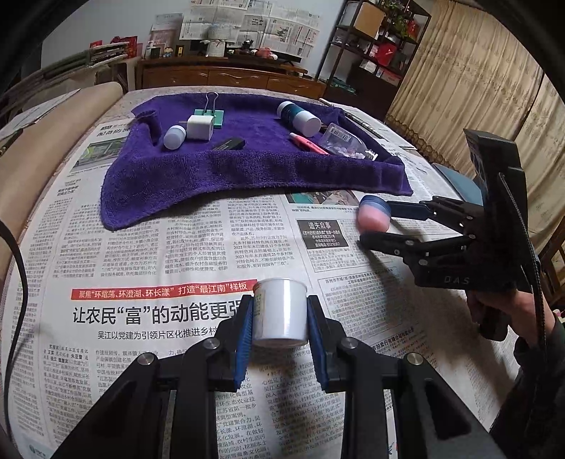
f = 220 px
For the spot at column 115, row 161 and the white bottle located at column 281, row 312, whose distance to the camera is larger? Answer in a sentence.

Given the spot at column 115, row 161 and the white bottle located at column 281, row 312, the farther one from the lens is the spot at column 115, row 161.

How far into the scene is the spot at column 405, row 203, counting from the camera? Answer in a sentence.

The camera is separated from the spot at column 405, row 203 by 218mm.

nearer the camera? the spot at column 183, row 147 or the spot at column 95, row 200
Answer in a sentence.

In this photo, of the spot at column 183, row 147 and the spot at column 95, row 200, the one closer to the camera is the spot at column 95, row 200.

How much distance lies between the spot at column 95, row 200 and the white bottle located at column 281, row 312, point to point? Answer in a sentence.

The actual distance between the spot at column 95, row 200 and the white bottle located at column 281, row 312 is close to 190mm.

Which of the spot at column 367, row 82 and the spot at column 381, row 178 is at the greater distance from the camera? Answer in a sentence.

Comparing how far the spot at column 367, row 82 and the spot at column 381, row 178 are from the camera, the farther is the spot at column 367, row 82.

